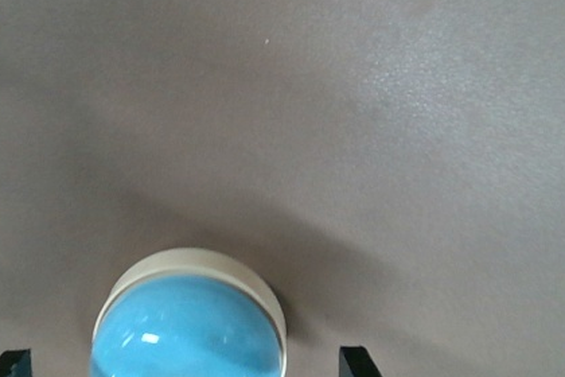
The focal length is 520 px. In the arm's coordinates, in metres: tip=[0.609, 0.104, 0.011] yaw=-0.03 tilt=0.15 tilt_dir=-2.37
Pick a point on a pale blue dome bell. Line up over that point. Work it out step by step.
Pale blue dome bell: pixel (187, 350)
Going straight down, the gripper lands at: (185, 357)
Offset right in the picture ≈ 0.004 m
Offset up in the picture ≈ 0.015 m
Picture right, in the arm's axes = (cos(yaw), sin(yaw)) = (cos(-0.03), sin(-0.03)) = (1.000, -0.030)
Picture up, in the arm's axes = (-sin(yaw), cos(yaw)) = (0.030, 1.000)
Move = offset right × picture right + offset up × picture up = 0.004 × (1.000, -0.030) + 0.015 × (0.030, 1.000) = (0.004, 0.015) m
Goal = tip + move = (0.609, 0.104) + (0.004, 0.015) = (0.613, 0.119) m
Distance to move = √(0.004² + 0.015²) = 0.016 m
Already lined up (within 0.02 m)? 0.016 < 0.02, so yes
